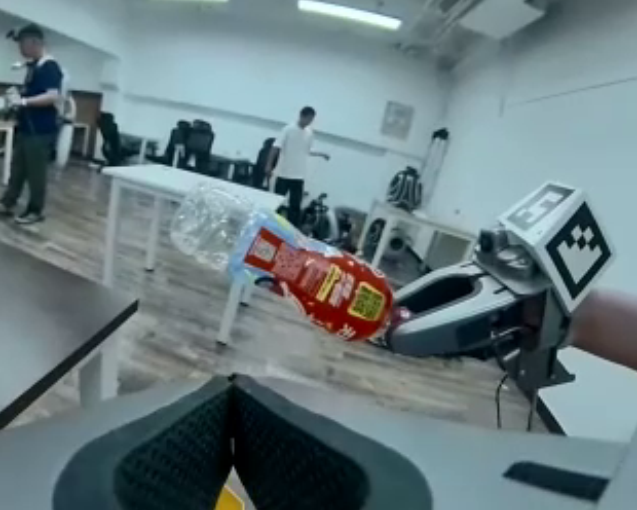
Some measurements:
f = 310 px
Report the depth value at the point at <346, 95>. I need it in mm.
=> ~4889 mm
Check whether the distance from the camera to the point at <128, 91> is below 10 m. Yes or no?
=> yes
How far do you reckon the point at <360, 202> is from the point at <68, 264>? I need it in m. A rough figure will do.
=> ~4.67 m
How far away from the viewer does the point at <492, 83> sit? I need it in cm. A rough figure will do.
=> ~353 cm
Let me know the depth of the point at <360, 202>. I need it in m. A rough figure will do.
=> ~5.54 m
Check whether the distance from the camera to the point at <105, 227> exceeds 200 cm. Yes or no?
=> yes
